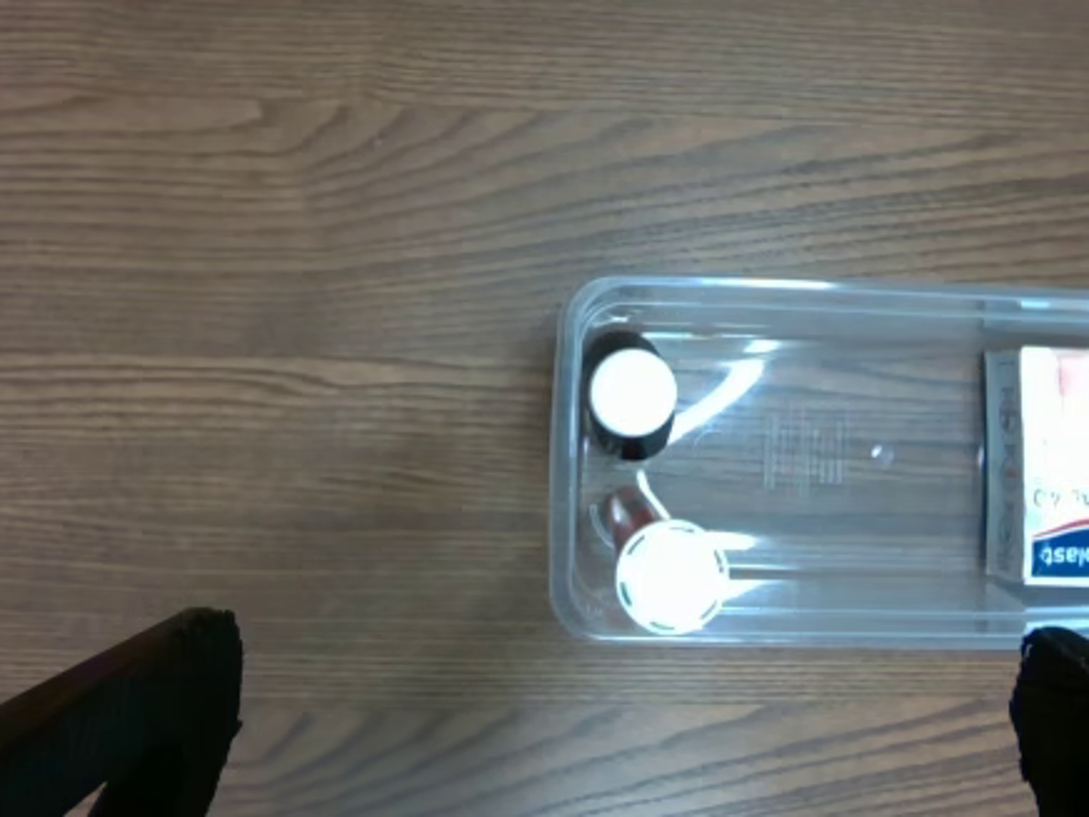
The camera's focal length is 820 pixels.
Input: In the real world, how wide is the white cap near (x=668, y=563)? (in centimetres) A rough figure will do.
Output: 3 cm
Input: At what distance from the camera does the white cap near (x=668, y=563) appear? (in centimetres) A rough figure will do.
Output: 24 cm
